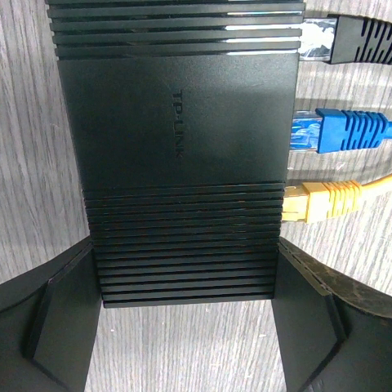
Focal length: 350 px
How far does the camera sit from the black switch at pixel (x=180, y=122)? 100 mm
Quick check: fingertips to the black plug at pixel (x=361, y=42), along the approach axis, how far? 19 mm
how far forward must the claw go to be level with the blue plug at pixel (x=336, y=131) 8 mm
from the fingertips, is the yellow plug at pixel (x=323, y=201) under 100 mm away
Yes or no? yes
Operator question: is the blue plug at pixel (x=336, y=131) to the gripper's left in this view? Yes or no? no
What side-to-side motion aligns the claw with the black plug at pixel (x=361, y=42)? right 53 mm
